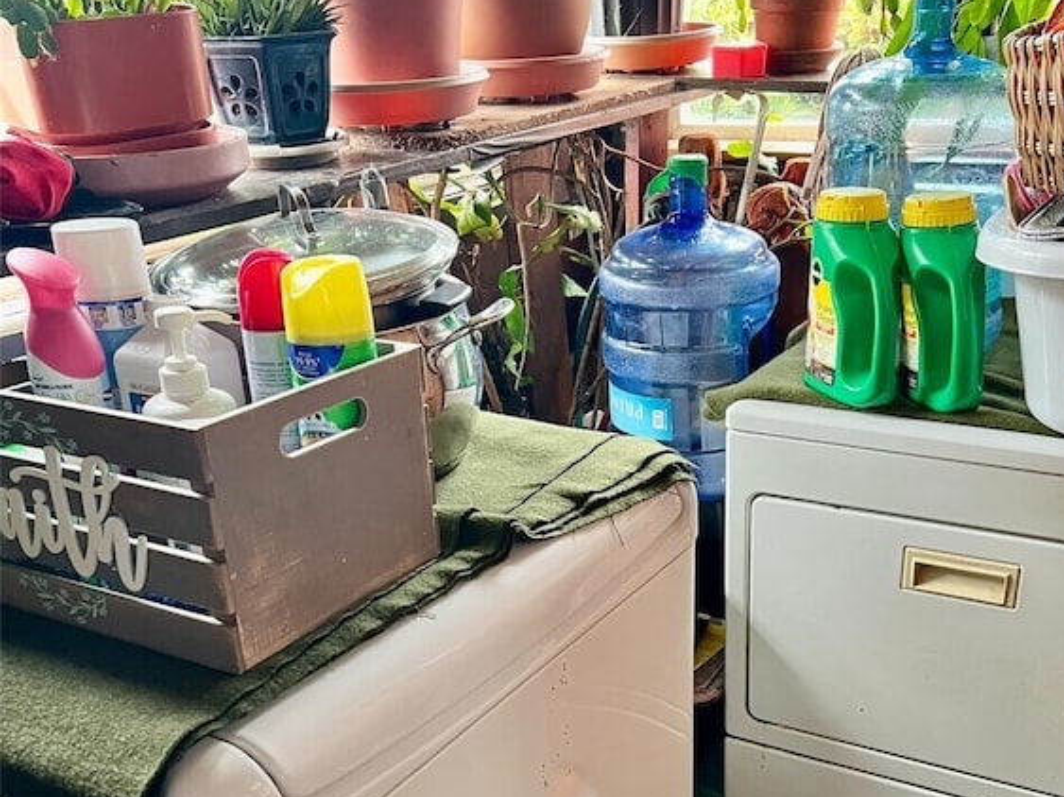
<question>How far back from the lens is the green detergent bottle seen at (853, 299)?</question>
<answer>about 2.072 m</answer>
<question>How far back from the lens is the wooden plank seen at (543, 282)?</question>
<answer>about 2.598 m</answer>
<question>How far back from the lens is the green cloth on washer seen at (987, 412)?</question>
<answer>about 2.074 m</answer>
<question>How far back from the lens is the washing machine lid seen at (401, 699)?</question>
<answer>about 1.447 m</answer>
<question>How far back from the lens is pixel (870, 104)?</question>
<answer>about 2.453 m</answer>
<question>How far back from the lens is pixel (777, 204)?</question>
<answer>about 2.623 m</answer>
